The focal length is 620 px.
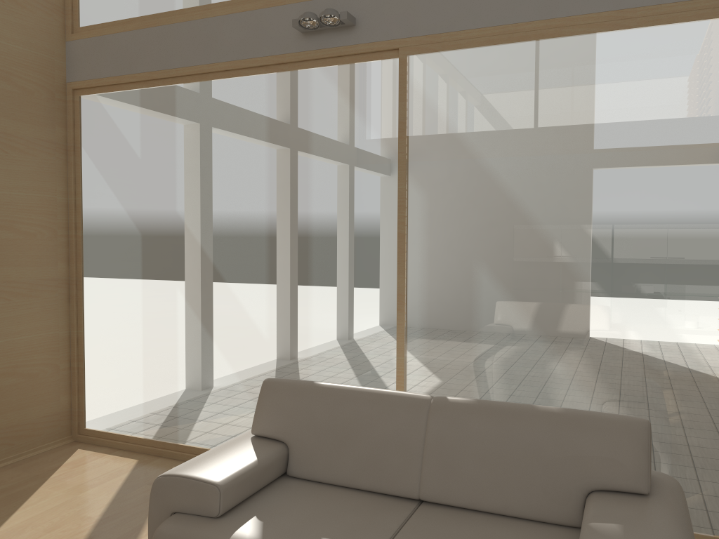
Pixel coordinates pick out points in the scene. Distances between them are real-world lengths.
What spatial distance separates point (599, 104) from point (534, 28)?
0.54 m

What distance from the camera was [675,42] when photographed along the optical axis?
3.03 metres

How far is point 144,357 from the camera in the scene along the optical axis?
4471 mm

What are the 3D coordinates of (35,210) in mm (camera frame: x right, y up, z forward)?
(-2298, 416, 4416)

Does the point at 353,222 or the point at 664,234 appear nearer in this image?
the point at 664,234

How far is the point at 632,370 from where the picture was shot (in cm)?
316

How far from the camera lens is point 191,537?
7.82ft

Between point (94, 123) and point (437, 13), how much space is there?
2640 mm

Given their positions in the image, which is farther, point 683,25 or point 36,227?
point 36,227

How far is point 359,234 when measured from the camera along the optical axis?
376cm

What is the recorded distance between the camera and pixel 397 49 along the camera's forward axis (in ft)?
11.9

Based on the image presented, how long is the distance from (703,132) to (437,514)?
218 centimetres

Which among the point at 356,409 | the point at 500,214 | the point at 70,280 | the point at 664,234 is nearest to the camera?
the point at 356,409

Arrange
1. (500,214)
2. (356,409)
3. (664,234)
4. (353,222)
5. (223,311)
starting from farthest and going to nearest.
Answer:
(223,311) > (353,222) > (500,214) > (664,234) > (356,409)

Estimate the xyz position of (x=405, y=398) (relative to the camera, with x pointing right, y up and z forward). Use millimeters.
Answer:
(208, -581, 2810)

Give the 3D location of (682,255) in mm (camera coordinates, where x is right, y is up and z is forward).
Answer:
(1584, 71, 3051)

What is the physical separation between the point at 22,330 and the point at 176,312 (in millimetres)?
1082

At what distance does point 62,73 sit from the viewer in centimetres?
460

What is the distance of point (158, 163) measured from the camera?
4352 mm

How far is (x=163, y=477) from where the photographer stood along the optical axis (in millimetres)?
2576

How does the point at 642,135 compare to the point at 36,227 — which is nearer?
the point at 642,135

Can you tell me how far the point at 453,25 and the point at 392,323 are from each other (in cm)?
172

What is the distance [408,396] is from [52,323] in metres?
3.04
